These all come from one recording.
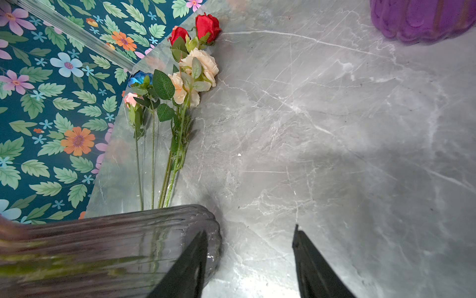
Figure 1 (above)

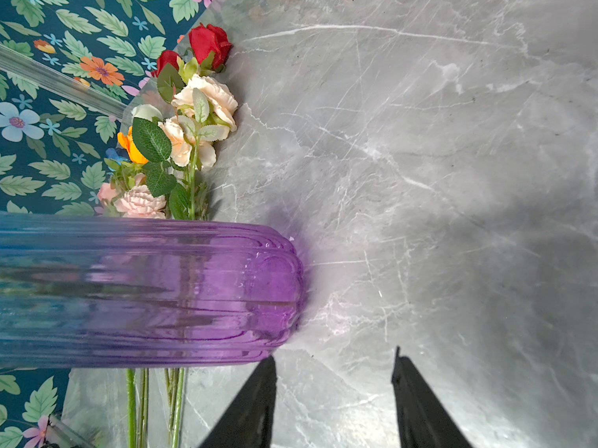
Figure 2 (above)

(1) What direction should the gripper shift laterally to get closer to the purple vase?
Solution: left
